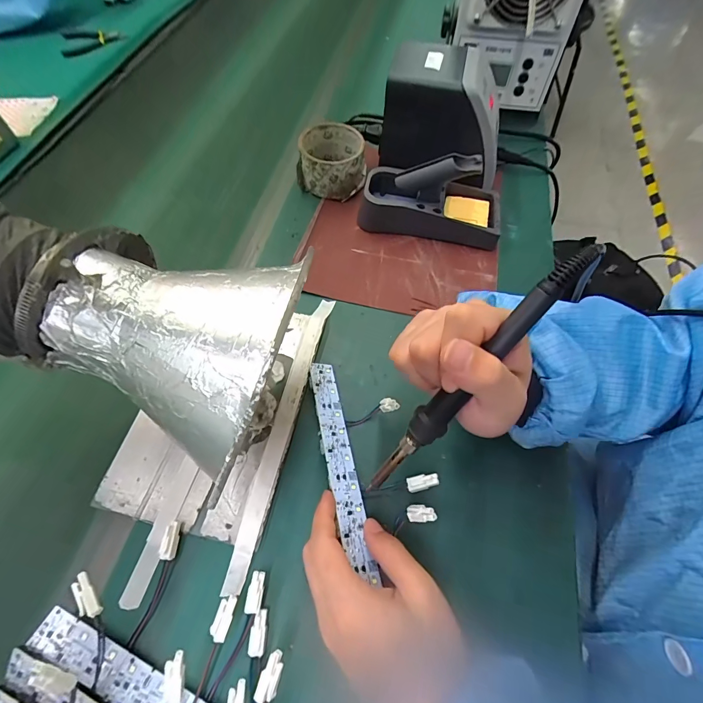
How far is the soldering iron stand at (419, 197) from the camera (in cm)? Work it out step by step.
Opposite edges: (364, 185), (499, 206)
Real span parallel to the image plane ≈ 16.2 cm
Span in pixels = √((499 − 364)² + (206 − 185)²) = 137 px
Focal length ≈ 360 px
Distance = focal length × real span / span in pixels = 360 × 16.2 / 137 = 42.6 cm
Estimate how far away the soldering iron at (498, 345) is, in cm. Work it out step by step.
Opposite edges: (603, 245), (365, 490)
Real span parallel to the image plane ≈ 20.3 cm
Span in pixels = √((603 − 365)² + (490 − 245)²) = 342 px
Distance = focal length × real span / span in pixels = 360 × 20.3 / 342 = 21.4 cm
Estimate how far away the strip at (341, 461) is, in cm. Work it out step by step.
Opposite edges: (315, 362), (364, 579)
Real span parallel to the image plane ≈ 18.4 cm
Span in pixels = √((364 − 315)² + (579 − 362)²) = 222 px
Distance = focal length × real span / span in pixels = 360 × 18.4 / 222 = 29.8 cm
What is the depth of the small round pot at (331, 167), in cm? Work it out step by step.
Opposite edges: (331, 121), (331, 200)
Real span parallel to the image plane ≈ 10.3 cm
Span in pixels = 200 − 121 = 79 px
Distance = focal length × real span / span in pixels = 360 × 10.3 / 79 = 46.9 cm
